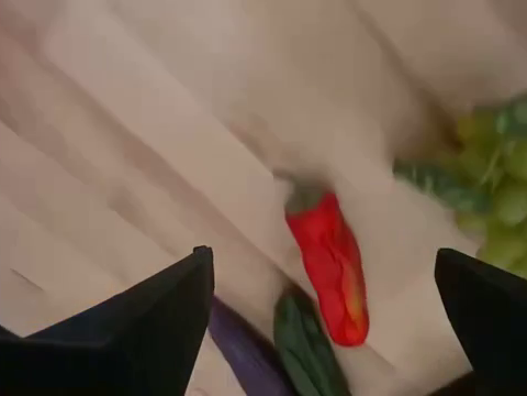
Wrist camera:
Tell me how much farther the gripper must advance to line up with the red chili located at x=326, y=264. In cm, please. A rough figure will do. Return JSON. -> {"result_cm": 9}
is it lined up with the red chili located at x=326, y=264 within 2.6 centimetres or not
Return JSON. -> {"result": false}
